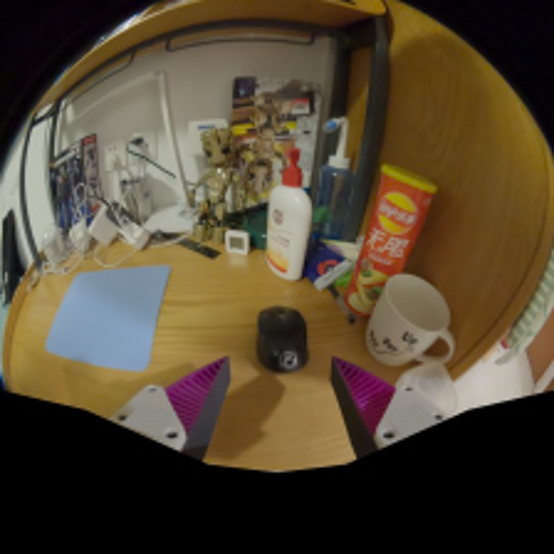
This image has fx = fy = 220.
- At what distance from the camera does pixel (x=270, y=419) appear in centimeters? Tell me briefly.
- Maybe 19.0 cm.
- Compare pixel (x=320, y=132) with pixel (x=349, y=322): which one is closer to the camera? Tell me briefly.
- Going with pixel (x=349, y=322).
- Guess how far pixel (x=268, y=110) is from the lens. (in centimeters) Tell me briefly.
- 35.7 cm or so.
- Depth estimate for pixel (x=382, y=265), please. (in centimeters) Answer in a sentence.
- Pixel (x=382, y=265) sits about 24.5 cm away.
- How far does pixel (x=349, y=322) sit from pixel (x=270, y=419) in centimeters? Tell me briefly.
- ~17.6 cm
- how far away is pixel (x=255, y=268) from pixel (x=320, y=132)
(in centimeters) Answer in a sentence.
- I get 35.4 cm.
